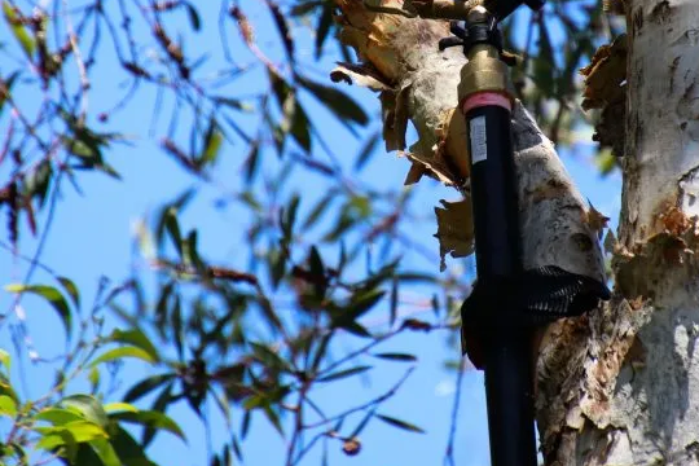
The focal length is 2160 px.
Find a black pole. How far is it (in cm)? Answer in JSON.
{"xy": [511, 429], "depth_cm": 145.1}
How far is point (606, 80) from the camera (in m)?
1.552
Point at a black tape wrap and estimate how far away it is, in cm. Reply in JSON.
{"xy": [526, 304], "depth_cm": 146.4}
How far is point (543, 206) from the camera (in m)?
1.534
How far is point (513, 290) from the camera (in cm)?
147.3
